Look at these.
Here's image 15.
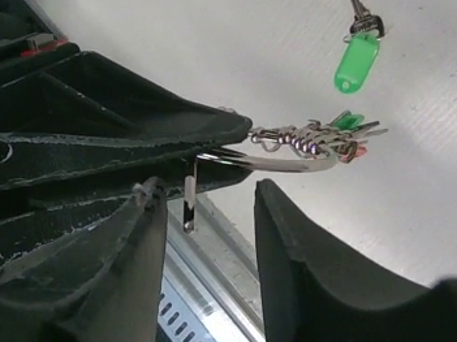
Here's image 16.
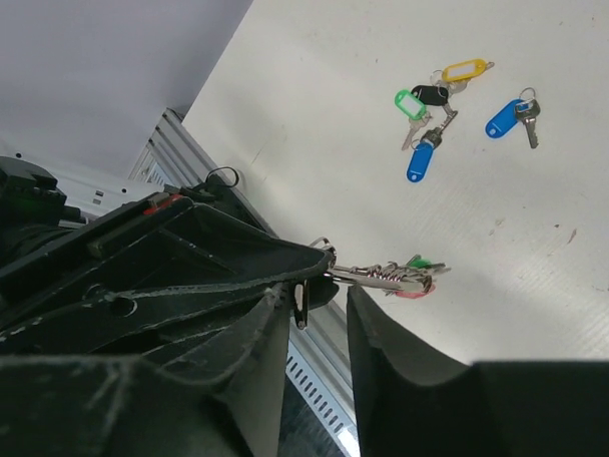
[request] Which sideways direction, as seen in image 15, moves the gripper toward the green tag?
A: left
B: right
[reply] B
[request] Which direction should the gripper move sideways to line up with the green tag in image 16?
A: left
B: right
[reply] B
